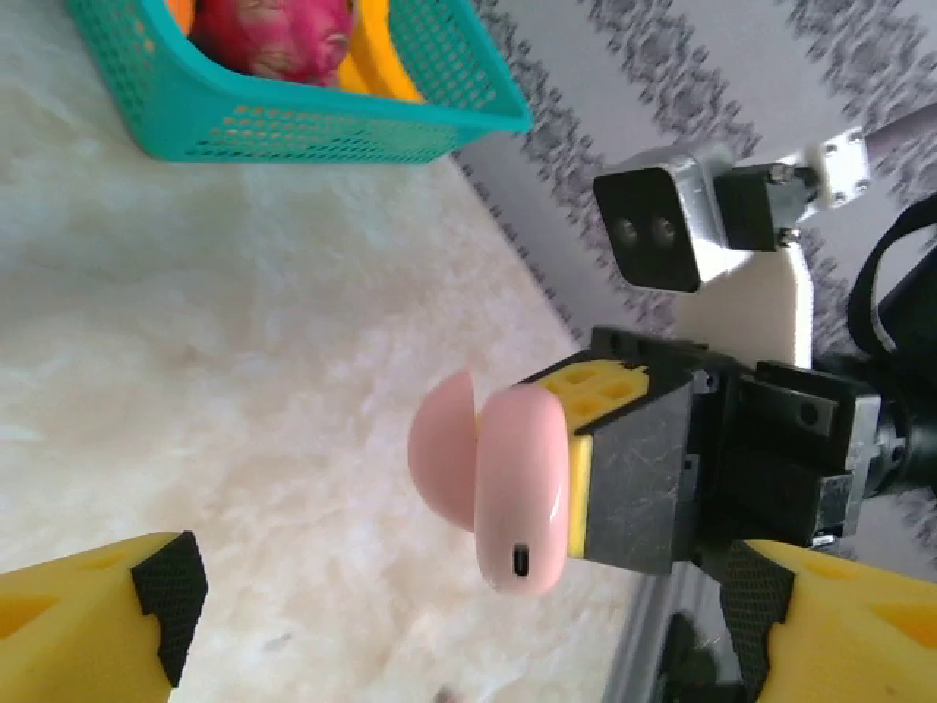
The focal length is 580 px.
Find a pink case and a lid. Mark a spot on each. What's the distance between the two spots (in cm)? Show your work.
Pink case: pixel (505, 491), depth ≈ 12.3 cm
Lid: pixel (439, 447), depth ≈ 14.2 cm
Offset in the image plane ≈ 1.6 cm
Depth offset = 14.2 - 12.3 = 1.9 cm
Total distance = sqrt(offset in the image plane^2 + depth offset^2) = sqrt(1.6^2 + 1.9^2) = 2.5 cm
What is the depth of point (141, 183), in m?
0.33
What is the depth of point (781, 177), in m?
0.15
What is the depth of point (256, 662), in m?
0.27
